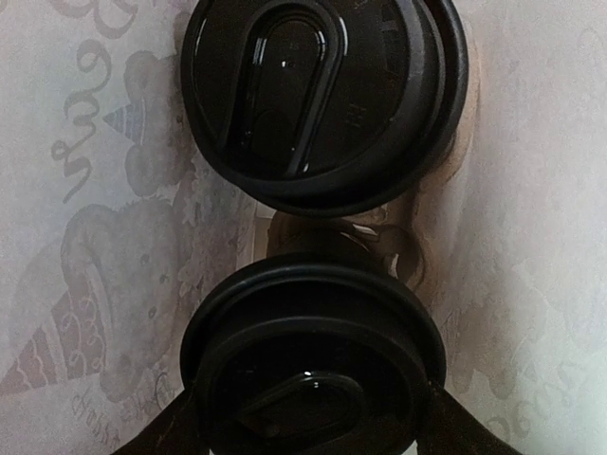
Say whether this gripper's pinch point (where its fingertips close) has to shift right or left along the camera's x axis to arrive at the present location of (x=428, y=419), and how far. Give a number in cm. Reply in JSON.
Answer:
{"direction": "right", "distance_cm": 3.2}

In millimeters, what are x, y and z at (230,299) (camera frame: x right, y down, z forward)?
(-22, 18, 86)

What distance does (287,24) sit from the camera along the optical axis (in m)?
0.09

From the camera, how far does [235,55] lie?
0.300 ft

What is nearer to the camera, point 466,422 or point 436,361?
point 466,422

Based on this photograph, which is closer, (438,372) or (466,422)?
(466,422)

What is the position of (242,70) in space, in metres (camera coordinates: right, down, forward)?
(-0.021, -0.052, 0.092)

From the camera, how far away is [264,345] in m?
0.07

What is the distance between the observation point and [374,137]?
87 mm

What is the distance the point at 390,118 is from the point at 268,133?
3.9cm

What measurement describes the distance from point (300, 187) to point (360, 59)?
0.04 metres

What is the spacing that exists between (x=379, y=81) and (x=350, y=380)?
81 millimetres

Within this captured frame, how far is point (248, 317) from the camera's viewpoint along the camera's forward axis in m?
0.08

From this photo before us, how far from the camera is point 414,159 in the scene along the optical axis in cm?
9.1

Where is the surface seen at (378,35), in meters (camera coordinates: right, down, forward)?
(0.020, -0.057, 0.078)

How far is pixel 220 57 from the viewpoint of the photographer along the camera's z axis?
94 millimetres

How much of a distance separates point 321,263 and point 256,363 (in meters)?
0.03

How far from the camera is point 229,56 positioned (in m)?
0.09

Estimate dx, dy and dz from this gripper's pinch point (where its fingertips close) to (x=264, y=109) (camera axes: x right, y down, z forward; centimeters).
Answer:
(-1.6, -9.3, 0.4)

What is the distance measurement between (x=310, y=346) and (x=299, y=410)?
0.02 metres

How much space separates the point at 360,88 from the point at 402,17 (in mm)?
25

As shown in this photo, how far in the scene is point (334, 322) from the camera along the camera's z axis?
72 millimetres

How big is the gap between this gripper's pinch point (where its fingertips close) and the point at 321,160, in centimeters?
7.5
